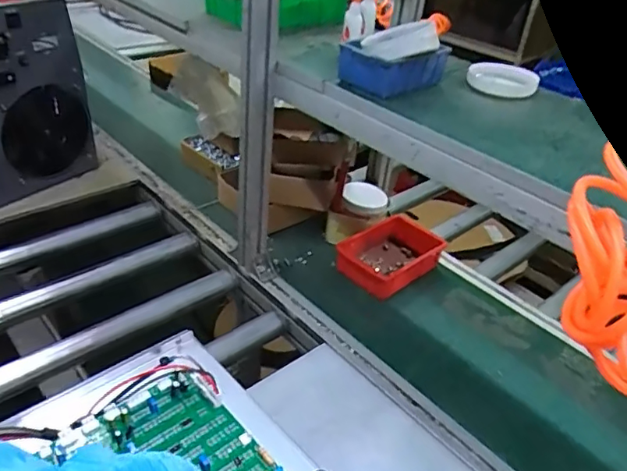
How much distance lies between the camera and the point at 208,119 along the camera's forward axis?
1.262 m

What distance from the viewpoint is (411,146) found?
2.224 ft

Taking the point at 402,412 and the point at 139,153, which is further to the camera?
the point at 139,153

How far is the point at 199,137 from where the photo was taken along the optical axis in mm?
1308

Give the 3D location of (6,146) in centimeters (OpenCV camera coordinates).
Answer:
(-64.3, -18.5, 113.8)

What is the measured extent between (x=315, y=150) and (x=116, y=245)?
437 millimetres

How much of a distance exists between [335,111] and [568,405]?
575 millimetres

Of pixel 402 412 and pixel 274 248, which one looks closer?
pixel 402 412

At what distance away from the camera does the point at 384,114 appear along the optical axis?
666 millimetres

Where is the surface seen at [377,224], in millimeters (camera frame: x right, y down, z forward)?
(125, -21, 1072)

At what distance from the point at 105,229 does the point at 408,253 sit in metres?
0.622

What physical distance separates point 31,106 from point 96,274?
36.1cm

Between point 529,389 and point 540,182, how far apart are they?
431 millimetres

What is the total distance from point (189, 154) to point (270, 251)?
1.210ft

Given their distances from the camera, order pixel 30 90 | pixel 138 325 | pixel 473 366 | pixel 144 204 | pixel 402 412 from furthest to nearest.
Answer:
pixel 144 204, pixel 30 90, pixel 138 325, pixel 473 366, pixel 402 412

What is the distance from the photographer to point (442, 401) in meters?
0.855

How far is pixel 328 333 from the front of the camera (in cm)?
91.2

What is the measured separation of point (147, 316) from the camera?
0.962 m

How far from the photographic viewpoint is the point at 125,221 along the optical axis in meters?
1.155

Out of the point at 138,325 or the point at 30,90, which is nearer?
the point at 138,325

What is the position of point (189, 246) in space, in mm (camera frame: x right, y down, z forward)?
(-252, 23, 1100)

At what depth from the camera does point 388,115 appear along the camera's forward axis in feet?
2.162

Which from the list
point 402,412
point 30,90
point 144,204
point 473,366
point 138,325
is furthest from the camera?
point 144,204
